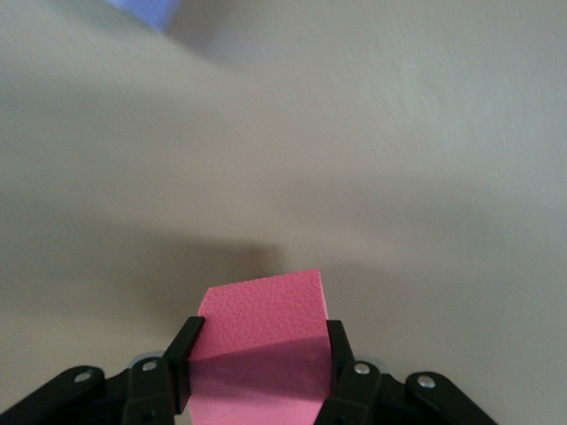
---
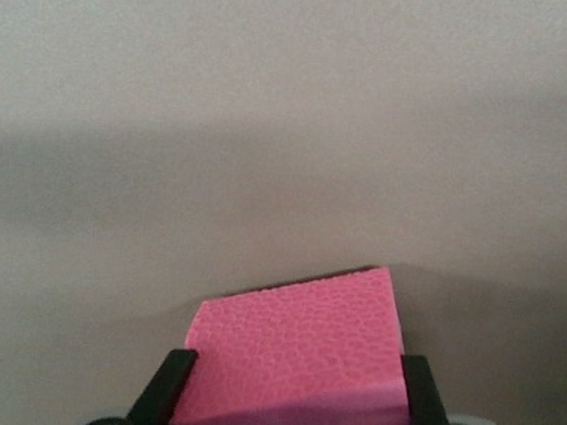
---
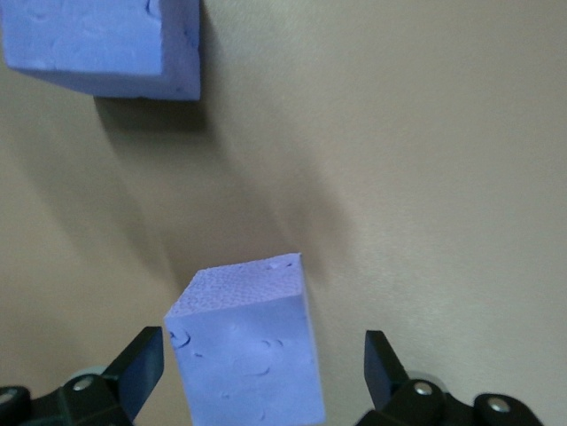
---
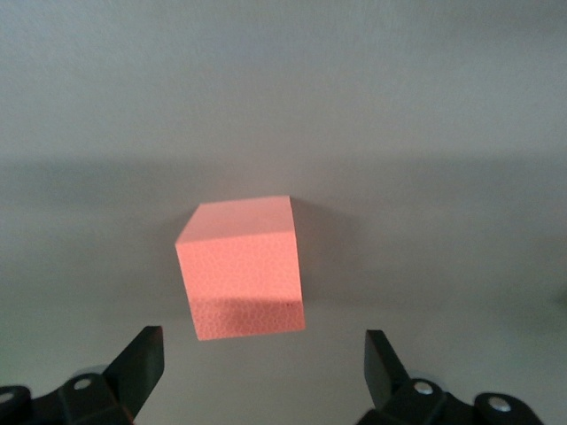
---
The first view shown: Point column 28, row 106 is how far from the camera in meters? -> Approx. 0.183 meters
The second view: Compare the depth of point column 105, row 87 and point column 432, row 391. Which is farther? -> Point column 105, row 87
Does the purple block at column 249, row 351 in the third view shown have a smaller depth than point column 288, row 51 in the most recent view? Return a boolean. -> True
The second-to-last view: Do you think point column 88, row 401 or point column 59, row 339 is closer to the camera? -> Point column 88, row 401
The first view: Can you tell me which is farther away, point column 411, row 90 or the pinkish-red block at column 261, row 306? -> Point column 411, row 90
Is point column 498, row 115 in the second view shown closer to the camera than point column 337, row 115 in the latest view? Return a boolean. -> True
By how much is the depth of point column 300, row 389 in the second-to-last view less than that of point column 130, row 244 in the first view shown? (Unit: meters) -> 0.064 meters
